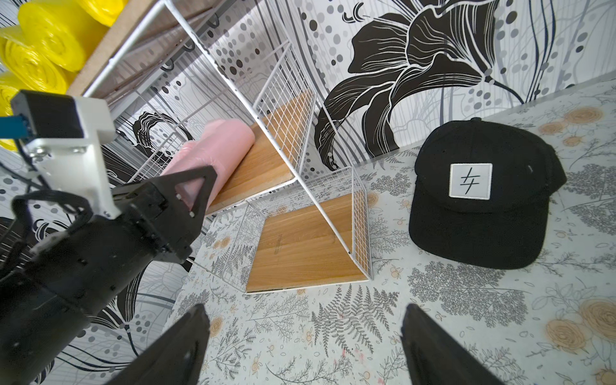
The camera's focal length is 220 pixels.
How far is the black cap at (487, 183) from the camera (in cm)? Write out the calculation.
Actual size ~ 19.9 cm
Opposite edges: (467, 263), (502, 124)
Apparent size = sqrt((502 - 467)**2 + (263 - 124)**2) = 143 px
Depth = focal length * actual size / apparent size = 220 * 19.9 / 143 = 30.6 cm
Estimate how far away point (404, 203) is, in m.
0.427
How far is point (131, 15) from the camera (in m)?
0.141
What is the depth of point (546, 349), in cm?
23.2
